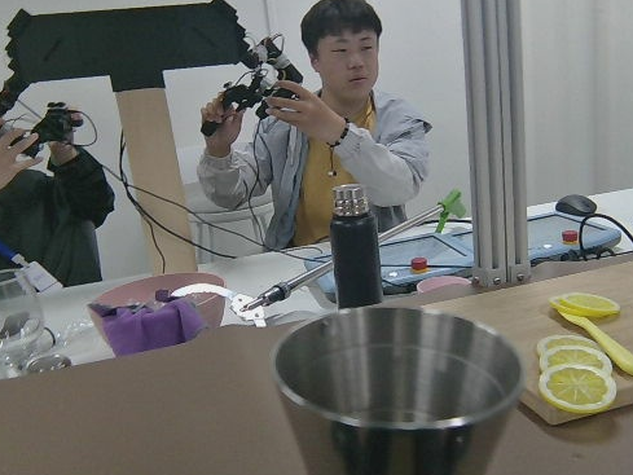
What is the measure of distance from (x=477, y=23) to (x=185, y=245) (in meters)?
0.785

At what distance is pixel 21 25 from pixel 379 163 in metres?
0.754

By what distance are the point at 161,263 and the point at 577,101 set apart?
2.160m

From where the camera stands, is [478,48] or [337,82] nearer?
[478,48]

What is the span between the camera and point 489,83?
67.9 cm

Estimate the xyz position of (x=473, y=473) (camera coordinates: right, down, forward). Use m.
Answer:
(0.041, 0.062, 0.157)

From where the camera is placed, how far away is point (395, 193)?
4.643ft

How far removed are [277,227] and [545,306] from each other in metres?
1.150

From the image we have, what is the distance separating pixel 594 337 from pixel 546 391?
109 mm

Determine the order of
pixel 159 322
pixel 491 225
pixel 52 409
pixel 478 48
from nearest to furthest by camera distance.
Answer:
pixel 52 409, pixel 478 48, pixel 491 225, pixel 159 322

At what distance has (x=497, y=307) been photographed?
2.105 feet

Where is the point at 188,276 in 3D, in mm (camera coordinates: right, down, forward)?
(-205, 62, 975)

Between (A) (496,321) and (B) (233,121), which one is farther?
(B) (233,121)

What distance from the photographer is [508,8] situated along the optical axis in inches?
26.26

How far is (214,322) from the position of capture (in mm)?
849

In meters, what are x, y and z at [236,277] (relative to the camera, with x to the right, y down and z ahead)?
(-0.164, 0.082, 1.242)

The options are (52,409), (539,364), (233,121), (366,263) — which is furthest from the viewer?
(233,121)

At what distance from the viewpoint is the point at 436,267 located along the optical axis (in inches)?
42.08

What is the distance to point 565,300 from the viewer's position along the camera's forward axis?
604mm

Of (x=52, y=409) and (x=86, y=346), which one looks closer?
(x=52, y=409)

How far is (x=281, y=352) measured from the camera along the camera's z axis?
0.203m

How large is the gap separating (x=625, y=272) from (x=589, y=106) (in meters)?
2.184

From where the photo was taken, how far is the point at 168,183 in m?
1.231
